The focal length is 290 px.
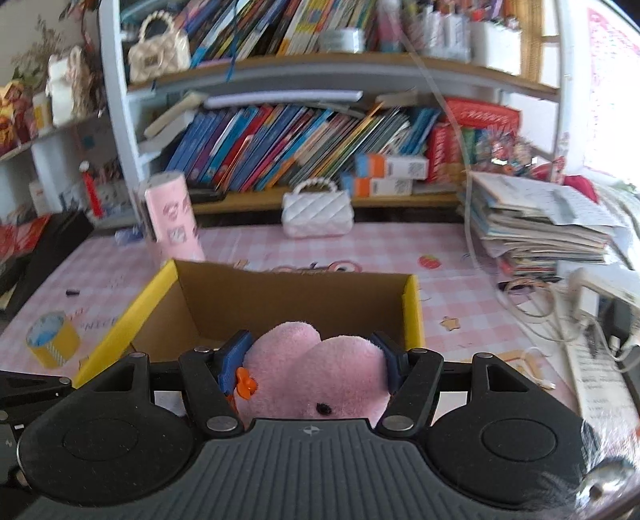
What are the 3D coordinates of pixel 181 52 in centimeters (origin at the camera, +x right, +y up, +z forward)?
(-23.5, 39.3, 41.0)

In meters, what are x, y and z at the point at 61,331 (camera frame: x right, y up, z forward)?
(-0.338, -0.090, 0.297)

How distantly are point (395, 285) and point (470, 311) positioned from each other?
0.183m

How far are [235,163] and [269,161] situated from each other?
0.075m

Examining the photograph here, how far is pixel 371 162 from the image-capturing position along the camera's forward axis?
54.5 cm

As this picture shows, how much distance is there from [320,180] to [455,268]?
31.6 cm

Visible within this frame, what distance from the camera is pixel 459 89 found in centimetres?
62.5

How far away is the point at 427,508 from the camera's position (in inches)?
1.29

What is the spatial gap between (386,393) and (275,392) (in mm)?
41

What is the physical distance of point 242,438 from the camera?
52 millimetres

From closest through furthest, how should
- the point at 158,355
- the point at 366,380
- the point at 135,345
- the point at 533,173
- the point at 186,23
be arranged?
1. the point at 366,380
2. the point at 135,345
3. the point at 158,355
4. the point at 186,23
5. the point at 533,173

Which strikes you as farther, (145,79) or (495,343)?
(145,79)

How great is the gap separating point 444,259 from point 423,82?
1.478 feet

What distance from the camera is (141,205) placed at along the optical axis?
356 millimetres

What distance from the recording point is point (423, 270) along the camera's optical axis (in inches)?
17.25

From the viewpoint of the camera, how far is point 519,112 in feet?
1.686

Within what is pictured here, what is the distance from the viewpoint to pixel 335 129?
56.4 centimetres

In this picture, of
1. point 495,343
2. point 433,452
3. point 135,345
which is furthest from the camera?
point 495,343

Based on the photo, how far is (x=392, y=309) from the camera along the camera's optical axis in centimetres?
25.9

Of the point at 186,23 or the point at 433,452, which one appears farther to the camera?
the point at 186,23

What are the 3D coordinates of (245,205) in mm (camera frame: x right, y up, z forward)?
(-130, 123, 598)

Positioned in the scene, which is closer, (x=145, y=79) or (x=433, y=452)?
(x=433, y=452)

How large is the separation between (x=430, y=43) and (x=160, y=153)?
612 mm
